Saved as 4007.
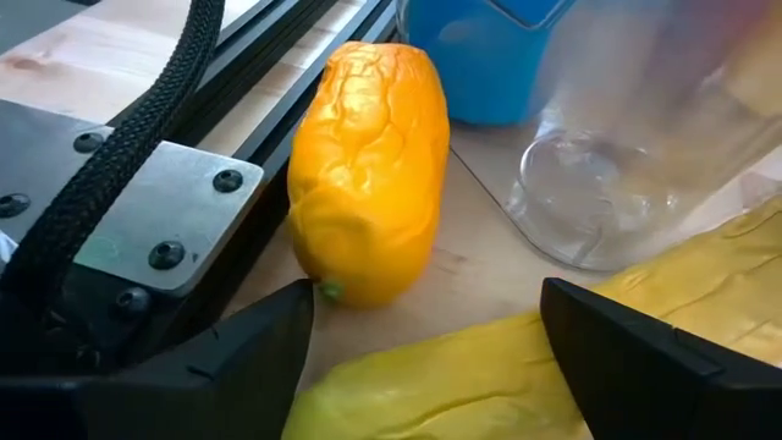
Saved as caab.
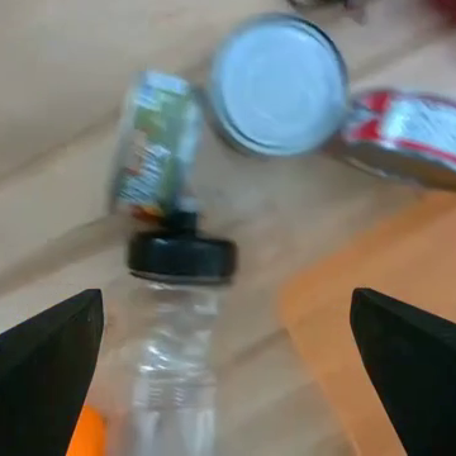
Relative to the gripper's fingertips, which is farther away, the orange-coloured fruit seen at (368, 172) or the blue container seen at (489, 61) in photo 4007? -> blue container
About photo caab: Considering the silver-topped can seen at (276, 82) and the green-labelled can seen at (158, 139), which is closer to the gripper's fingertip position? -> green-labelled can
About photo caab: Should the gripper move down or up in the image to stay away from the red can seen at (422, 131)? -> down
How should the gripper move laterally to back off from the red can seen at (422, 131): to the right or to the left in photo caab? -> left
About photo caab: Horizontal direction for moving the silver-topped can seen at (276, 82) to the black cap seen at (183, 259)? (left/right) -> left
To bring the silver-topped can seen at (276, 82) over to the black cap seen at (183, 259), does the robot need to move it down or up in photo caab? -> down
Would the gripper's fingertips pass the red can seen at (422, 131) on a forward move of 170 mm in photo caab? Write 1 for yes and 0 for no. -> 1
